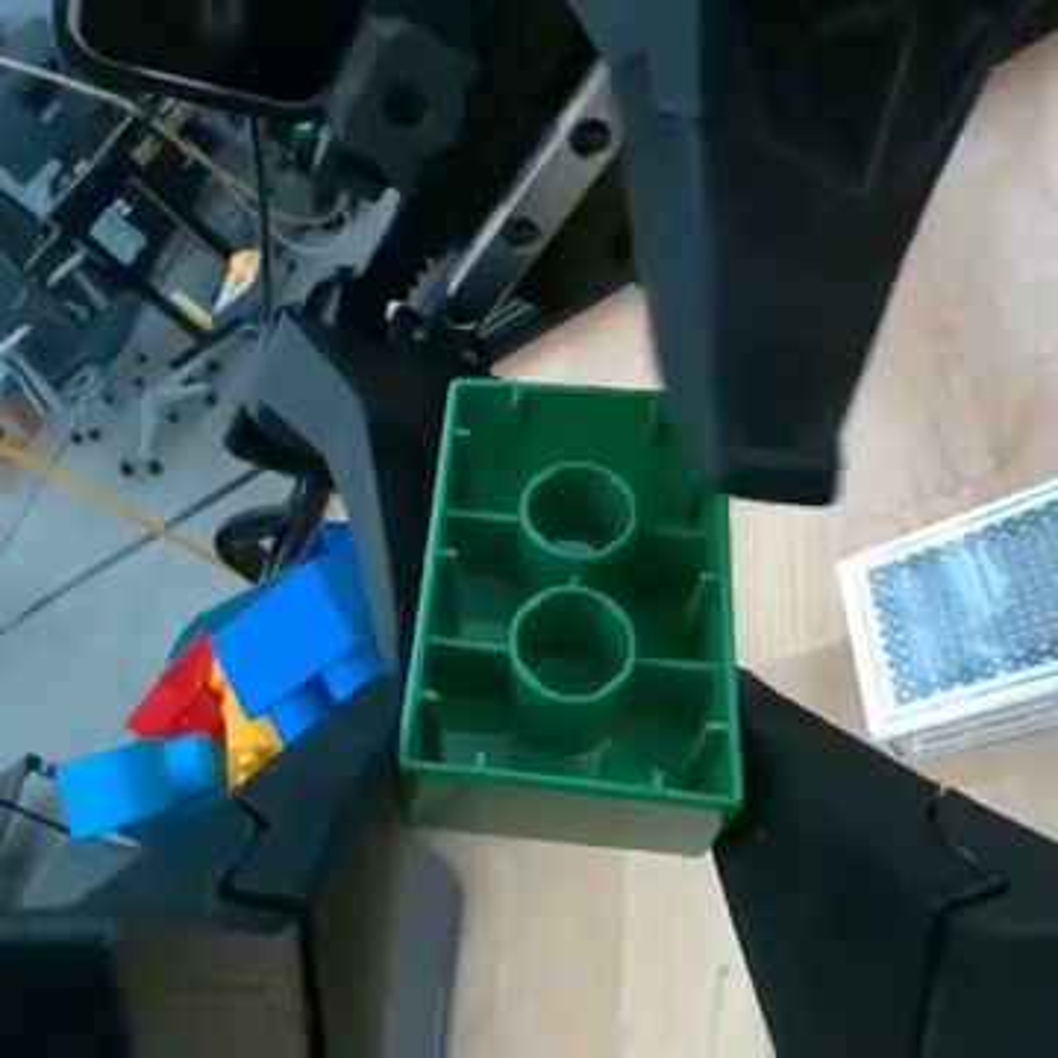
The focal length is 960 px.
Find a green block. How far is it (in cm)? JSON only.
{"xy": [574, 700], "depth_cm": 8.7}
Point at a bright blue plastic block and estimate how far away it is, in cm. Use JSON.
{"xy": [130, 780], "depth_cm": 39.4}
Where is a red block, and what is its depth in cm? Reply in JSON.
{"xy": [174, 709], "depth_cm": 44.0}
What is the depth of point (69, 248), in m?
4.309
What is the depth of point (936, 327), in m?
0.362
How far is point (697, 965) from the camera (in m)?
0.278
